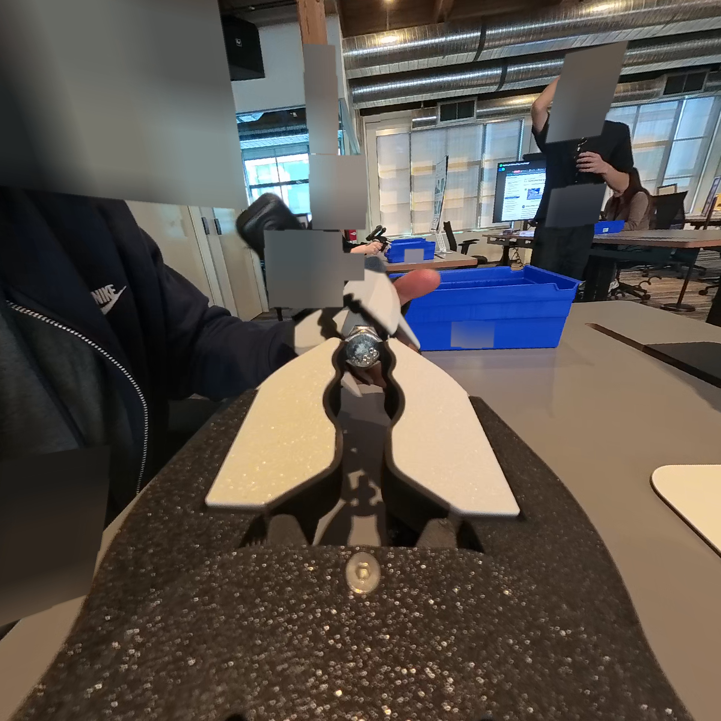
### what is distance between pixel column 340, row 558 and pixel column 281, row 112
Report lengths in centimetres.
530.0 cm

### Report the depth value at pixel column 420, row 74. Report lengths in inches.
161.1 in

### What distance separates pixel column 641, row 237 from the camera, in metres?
2.023 m

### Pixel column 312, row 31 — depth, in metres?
2.321 m

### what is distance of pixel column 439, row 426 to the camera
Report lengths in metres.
0.084 m

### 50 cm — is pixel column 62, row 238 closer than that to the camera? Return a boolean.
true

